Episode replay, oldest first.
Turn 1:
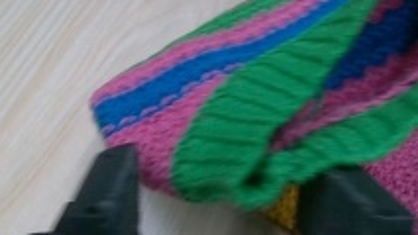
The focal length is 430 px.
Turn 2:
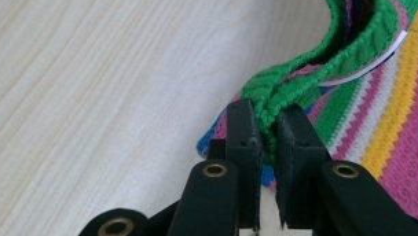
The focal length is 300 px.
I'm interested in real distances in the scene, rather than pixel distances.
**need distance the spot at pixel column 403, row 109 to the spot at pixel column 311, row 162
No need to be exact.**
5in

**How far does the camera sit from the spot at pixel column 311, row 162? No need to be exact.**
3in

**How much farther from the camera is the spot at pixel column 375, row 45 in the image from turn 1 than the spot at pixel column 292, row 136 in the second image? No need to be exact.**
2in

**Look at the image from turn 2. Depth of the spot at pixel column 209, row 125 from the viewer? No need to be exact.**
8in

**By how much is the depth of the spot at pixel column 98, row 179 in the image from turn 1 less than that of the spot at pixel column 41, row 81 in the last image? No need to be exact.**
5in

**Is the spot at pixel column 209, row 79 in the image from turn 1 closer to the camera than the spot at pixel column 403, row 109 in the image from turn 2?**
yes

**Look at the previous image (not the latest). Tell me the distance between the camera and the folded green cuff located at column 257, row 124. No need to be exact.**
4in

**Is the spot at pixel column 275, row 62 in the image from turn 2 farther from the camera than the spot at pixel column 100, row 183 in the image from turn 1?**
yes

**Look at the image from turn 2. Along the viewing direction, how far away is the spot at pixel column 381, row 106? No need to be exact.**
7in

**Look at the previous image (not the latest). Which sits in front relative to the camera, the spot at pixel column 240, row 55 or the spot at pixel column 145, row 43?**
the spot at pixel column 240, row 55

